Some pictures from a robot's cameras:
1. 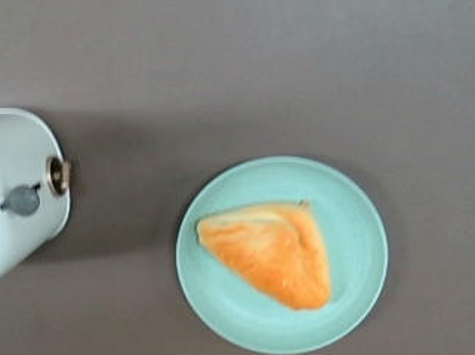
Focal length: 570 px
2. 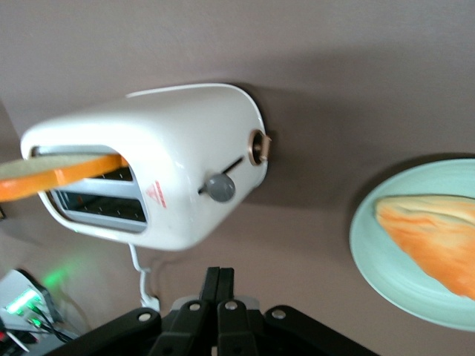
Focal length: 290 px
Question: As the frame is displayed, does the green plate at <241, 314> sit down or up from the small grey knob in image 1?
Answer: down

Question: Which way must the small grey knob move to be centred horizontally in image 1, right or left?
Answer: right

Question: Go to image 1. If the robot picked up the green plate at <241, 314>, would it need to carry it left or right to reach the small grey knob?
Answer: left

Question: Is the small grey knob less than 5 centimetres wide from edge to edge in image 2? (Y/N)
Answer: Y

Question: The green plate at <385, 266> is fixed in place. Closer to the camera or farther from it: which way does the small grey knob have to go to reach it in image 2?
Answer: farther

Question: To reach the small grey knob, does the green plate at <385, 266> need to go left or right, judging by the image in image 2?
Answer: left

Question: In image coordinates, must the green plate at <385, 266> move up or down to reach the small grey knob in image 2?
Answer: up

